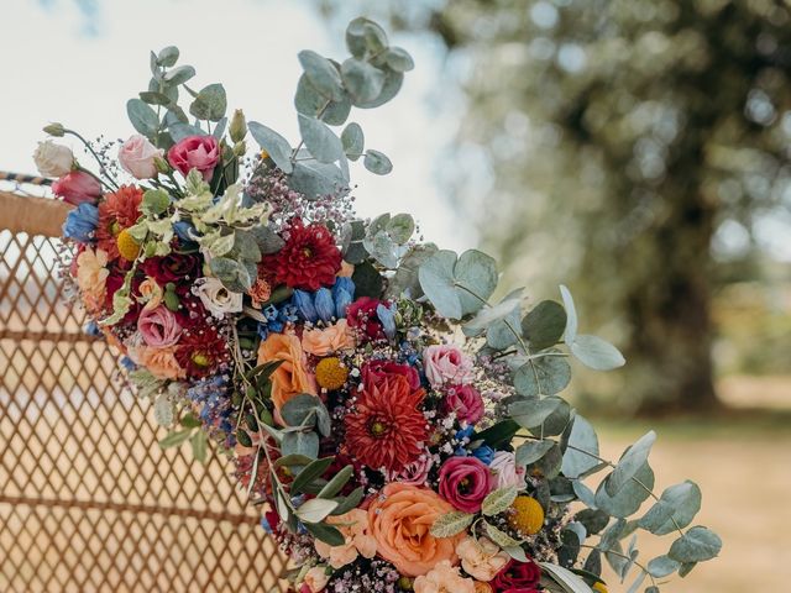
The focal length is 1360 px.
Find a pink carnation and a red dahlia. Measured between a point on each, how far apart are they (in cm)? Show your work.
Pink carnation: at (446, 366), depth ≈ 106.6 cm
Red dahlia: at (387, 424), depth ≈ 103.6 cm
Offset in the image plane ≈ 6.3 cm
Depth offset = 106.6 − 103.6 = 3.0 cm
Straight-line distance = √(offset in the image plane² + depth offset²) = √(6.3² + 3.0²) = 7.0 cm
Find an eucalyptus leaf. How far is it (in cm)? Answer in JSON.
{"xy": [630, 463], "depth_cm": 108.0}
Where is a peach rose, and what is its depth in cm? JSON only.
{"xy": [410, 529], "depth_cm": 104.7}
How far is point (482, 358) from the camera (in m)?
1.098
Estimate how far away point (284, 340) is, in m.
1.071
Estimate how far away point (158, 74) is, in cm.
110.2
